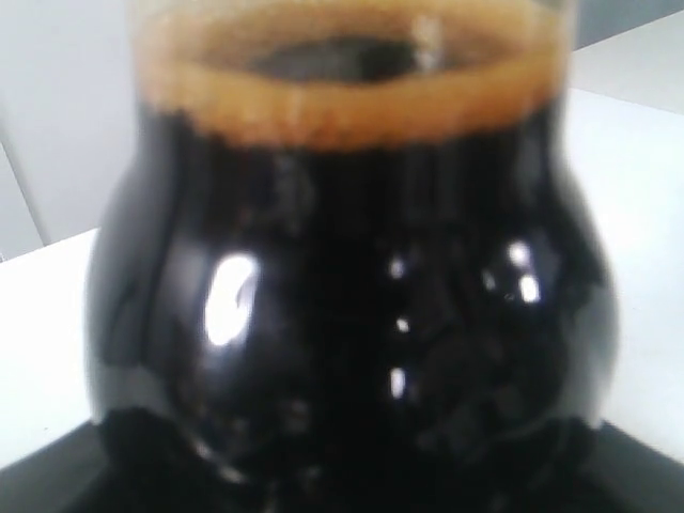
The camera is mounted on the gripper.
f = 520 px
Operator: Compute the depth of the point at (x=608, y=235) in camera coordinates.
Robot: 36.9 cm
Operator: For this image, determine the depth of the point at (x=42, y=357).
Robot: 28.8 cm
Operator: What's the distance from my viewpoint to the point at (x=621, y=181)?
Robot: 43.4 cm
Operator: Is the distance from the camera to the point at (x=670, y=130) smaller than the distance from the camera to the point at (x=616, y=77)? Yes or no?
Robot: Yes
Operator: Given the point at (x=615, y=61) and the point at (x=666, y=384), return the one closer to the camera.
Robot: The point at (x=666, y=384)
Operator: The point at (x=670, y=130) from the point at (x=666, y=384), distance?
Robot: 34.4 cm
